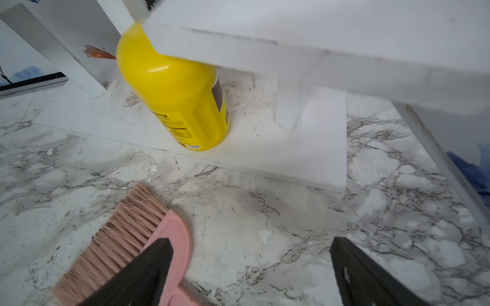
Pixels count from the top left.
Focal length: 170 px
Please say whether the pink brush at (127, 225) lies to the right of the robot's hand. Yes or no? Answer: No
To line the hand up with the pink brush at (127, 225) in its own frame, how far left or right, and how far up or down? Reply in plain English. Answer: The alignment correction needed for the pink brush at (127, 225) in the end effector's frame is 132 millimeters to the left and 65 millimeters down.
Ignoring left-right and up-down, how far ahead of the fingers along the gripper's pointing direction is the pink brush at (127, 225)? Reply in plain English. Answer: The approach-axis offset between the TCP and the pink brush at (127, 225) is 73 millimeters.
